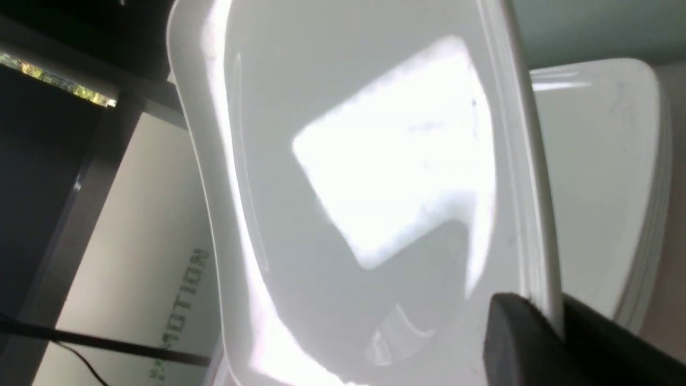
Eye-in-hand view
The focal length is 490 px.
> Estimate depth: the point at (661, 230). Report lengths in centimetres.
Around 31.1 cm.
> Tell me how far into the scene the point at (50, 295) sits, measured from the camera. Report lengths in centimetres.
Its depth is about 84.2 cm.
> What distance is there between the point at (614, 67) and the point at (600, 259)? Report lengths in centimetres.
13.3 cm
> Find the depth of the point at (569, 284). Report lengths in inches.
Approximately 13.1 in.
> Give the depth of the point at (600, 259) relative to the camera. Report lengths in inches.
That's 12.3 in.
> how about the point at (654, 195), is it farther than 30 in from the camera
No
